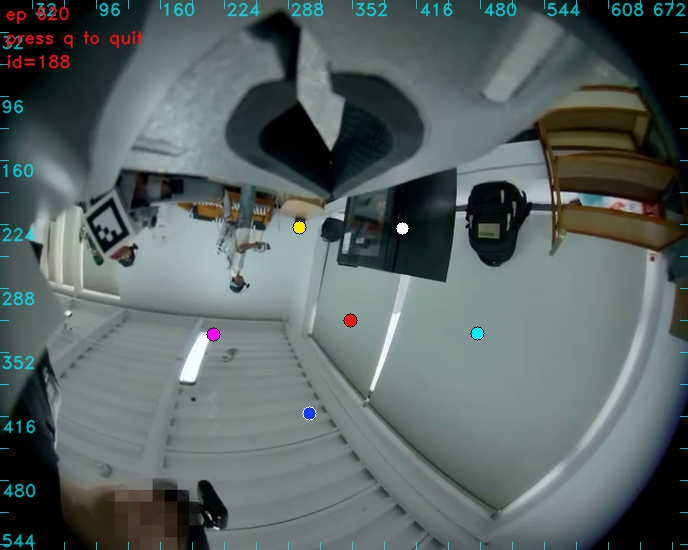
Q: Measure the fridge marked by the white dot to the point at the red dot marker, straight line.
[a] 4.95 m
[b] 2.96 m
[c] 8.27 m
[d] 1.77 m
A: [d]
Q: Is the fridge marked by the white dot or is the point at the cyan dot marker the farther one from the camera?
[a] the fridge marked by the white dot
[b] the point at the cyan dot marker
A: [b]
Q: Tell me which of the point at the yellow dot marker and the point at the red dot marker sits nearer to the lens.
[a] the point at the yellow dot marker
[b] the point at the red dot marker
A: [b]
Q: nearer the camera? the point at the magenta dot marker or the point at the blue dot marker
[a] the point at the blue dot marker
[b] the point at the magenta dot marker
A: [a]
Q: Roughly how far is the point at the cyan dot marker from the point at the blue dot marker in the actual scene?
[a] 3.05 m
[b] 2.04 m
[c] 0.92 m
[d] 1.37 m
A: [b]
